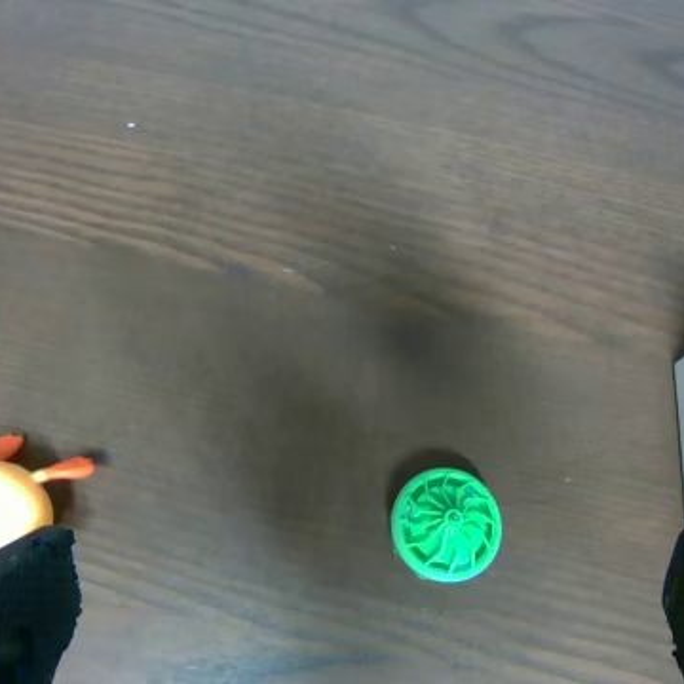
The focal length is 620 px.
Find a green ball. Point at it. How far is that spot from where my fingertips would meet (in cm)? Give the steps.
Where the fingertips would meet: at (357, 561), depth ≈ 9.5 cm
Green ball: at (445, 506), depth ≈ 28.9 cm
Forward = object depth - fingertip depth = 28.9 - 9.5 = 19.4 cm
Right of the fingertips ≈ 3.9 cm
Down from the fingertips ≈ 4.2 cm
Distance = √(forward² + right² + down²) = √(19.4² + 3.9² + 4.2²) = 20.2 cm
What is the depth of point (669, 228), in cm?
39.9
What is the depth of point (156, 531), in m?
0.299
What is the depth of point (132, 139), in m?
0.393
